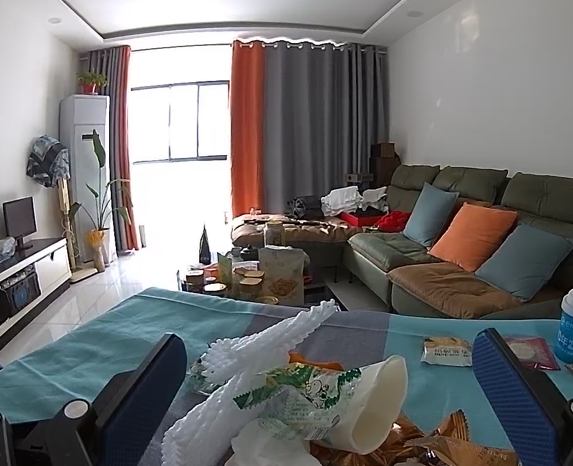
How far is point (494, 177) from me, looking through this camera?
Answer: Approximately 189.5 centimetres.
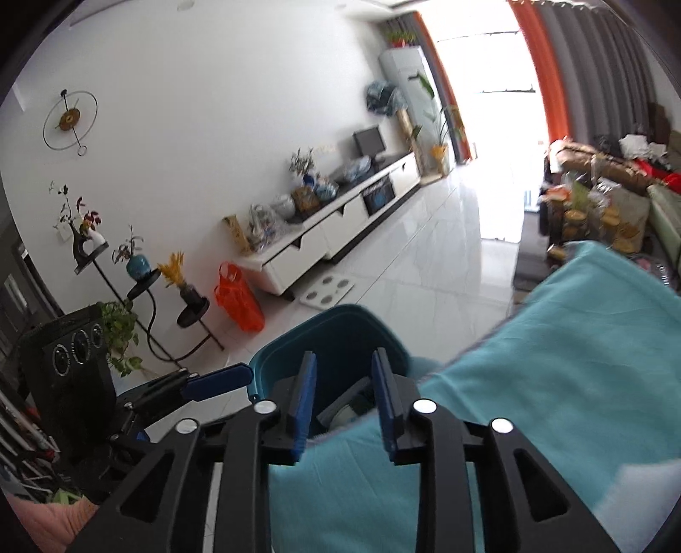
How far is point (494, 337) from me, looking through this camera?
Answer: Approximately 20.9 centimetres.
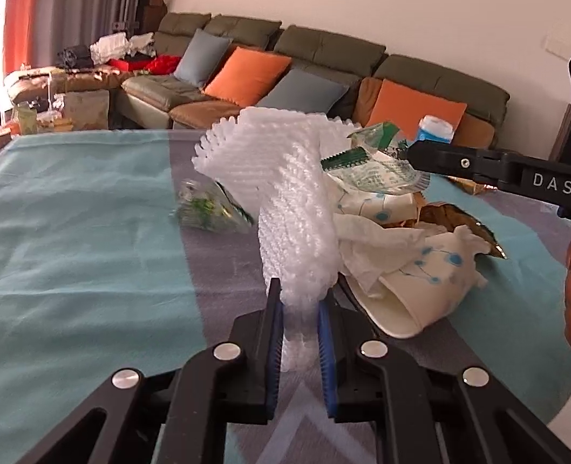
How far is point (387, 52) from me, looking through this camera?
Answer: Approximately 169.1 centimetres.
